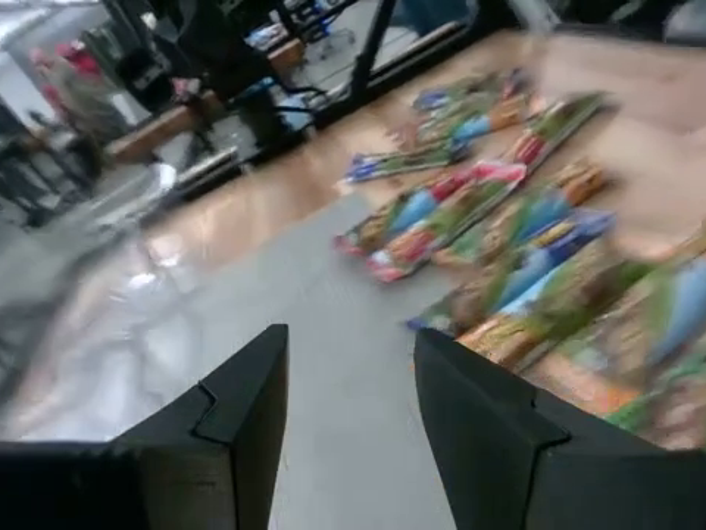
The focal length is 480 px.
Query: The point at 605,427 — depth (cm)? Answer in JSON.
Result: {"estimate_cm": 6.6}
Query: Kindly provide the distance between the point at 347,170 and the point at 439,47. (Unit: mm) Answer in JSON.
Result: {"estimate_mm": 275}
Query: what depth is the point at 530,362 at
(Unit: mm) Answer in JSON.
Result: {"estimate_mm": 244}
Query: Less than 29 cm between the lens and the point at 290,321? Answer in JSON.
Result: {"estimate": false}
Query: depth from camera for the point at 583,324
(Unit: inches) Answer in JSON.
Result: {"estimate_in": 9.5}
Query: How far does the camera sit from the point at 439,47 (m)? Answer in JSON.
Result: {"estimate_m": 0.685}
